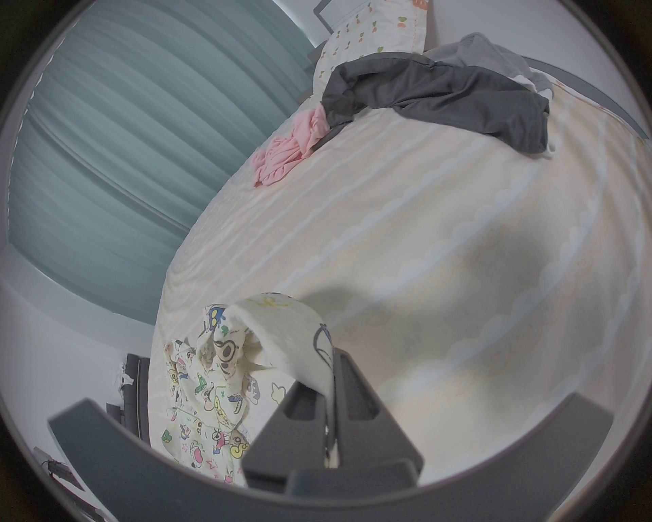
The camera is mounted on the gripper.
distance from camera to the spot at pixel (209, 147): 37.9 in
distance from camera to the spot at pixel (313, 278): 8.2 in
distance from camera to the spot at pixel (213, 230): 23.4 in
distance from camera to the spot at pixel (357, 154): 10.8 in
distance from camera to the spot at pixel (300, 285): 8.5 in
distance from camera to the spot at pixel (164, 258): 50.6 in
